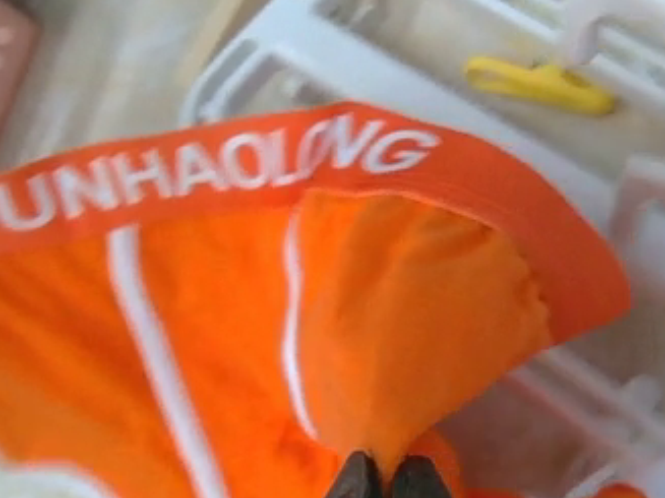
farther from lens, the spot at pixel [430, 177] or the spot at pixel [635, 53]: The spot at pixel [635, 53].
depth at the spot at pixel [29, 88]: 49.1 cm.
the spot at pixel [629, 196] camera distance: 28.6 cm.
the spot at pixel [495, 244] depth from viewpoint: 18.3 cm.
the spot at pixel [635, 53] to the spot at pixel [430, 177] dist: 16.5 cm.
